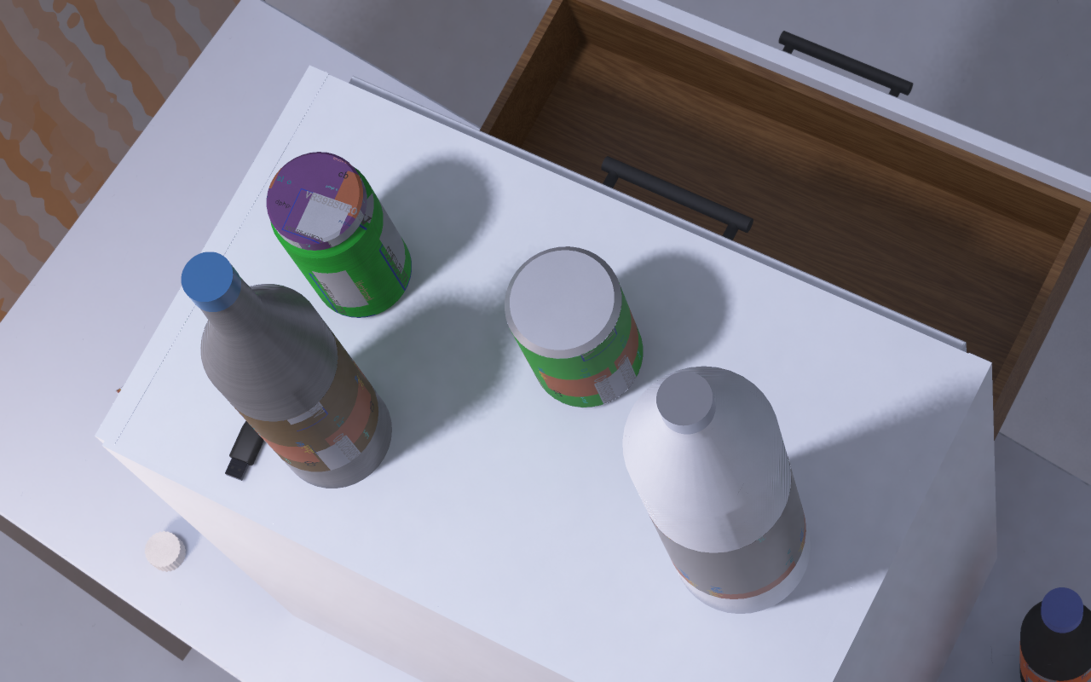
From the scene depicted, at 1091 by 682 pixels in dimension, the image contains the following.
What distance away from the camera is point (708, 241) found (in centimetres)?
175.7

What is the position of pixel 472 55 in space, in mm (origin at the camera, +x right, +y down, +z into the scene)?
(-93, -363, 3365)

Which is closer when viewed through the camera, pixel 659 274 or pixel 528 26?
pixel 659 274

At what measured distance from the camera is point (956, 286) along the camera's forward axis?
6.897 feet

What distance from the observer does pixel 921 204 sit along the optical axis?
6.987 ft

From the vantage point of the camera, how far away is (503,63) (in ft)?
11.003

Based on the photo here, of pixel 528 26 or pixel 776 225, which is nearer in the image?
pixel 776 225

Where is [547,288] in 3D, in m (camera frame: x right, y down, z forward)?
(0.001, -0.033, 1.647)

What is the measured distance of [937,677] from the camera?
7.005ft

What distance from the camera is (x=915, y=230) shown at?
2123 mm

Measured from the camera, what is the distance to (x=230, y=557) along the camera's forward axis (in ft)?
6.760

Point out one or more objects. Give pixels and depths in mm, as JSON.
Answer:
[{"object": "USB stick", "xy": [244, 452], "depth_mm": 1755}, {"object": "cap", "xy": [164, 551], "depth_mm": 2275}]

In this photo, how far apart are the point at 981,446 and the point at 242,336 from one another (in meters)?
0.559

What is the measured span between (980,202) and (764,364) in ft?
1.504

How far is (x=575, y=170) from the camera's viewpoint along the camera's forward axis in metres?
2.190

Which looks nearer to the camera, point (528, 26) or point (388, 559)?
point (388, 559)

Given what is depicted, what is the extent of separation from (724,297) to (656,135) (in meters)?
0.468

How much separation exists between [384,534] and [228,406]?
0.474ft
